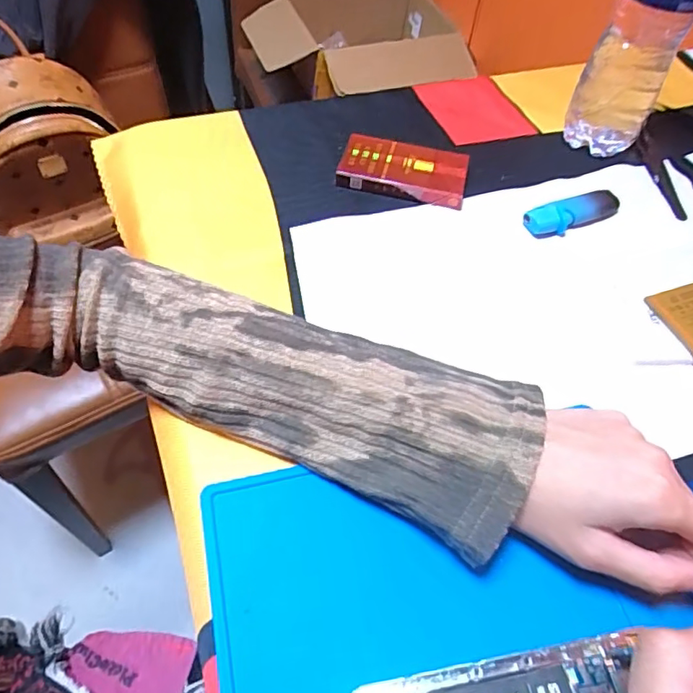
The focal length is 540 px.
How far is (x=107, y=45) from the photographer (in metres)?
0.76

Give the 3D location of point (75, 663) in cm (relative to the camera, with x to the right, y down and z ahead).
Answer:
(-18.6, 21.8, 37.2)

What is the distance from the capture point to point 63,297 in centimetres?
27.6

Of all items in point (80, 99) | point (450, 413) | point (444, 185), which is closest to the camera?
point (450, 413)

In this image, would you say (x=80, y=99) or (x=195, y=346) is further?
(x=80, y=99)

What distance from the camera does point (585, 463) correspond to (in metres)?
0.25

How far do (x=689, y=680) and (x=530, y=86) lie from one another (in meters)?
0.53

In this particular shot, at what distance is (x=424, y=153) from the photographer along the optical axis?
44.2cm

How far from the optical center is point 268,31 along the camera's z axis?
1.12 metres

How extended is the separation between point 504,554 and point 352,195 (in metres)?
0.29

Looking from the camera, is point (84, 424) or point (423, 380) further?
point (84, 424)

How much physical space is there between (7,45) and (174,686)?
27.45 inches

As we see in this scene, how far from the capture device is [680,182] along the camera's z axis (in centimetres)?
46.8

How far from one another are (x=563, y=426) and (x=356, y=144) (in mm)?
294

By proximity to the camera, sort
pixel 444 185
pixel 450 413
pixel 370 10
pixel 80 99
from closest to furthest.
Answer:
pixel 450 413 < pixel 444 185 < pixel 80 99 < pixel 370 10

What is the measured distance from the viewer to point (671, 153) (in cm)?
48.2

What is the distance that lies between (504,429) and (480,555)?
0.06 metres

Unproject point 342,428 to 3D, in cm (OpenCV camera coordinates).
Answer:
(-0.2, 4.1, 27.3)

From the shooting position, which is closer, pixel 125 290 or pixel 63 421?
pixel 125 290

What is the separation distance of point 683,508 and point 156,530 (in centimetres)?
96.8

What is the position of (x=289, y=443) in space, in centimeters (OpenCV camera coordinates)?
(-3.0, 5.0, 28.1)

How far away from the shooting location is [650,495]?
230 millimetres

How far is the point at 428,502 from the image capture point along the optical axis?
0.25 m
